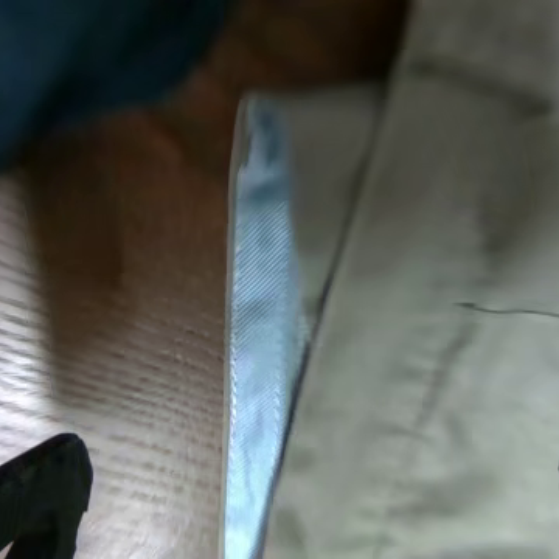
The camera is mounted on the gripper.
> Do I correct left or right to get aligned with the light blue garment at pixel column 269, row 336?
Left
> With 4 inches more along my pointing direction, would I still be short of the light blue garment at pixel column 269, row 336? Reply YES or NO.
NO
